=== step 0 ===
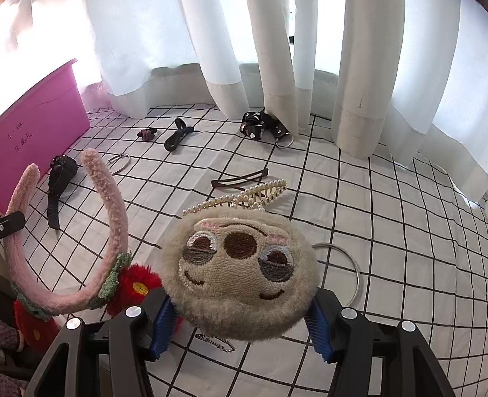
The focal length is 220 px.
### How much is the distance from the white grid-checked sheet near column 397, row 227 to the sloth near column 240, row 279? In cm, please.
22.5

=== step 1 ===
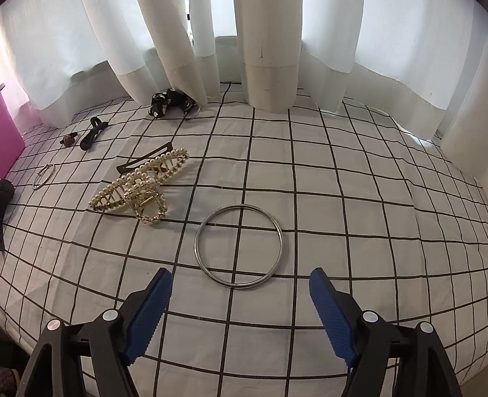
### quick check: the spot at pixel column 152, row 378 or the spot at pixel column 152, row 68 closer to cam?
spot at pixel column 152, row 378

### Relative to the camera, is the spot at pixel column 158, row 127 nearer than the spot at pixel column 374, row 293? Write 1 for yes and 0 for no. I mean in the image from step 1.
0

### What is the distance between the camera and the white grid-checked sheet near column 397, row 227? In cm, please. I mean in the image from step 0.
20.7

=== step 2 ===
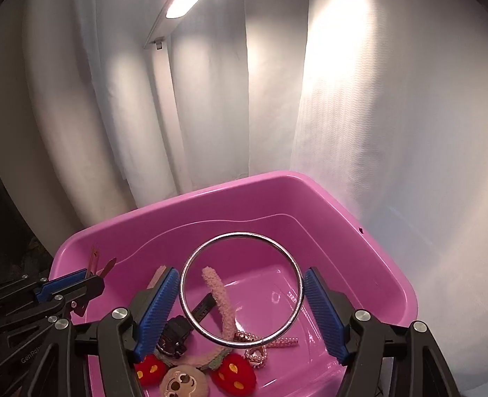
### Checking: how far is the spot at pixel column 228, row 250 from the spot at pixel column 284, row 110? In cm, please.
24.4

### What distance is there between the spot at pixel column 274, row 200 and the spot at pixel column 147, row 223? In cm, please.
17.7

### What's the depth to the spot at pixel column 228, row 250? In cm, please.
32.8

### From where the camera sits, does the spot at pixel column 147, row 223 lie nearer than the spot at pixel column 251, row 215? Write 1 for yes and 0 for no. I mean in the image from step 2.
1

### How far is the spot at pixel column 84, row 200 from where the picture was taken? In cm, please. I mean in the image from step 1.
19.8

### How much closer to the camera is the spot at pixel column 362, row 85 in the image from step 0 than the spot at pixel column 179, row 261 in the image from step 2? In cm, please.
10.0

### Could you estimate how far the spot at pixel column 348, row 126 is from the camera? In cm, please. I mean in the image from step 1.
26.5

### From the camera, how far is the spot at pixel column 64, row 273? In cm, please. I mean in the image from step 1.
14.7

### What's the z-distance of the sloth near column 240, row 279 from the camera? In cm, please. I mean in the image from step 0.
8.0

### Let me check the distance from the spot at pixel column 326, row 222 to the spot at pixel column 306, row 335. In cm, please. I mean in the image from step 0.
11.9

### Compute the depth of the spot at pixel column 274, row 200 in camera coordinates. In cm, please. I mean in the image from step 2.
30.3

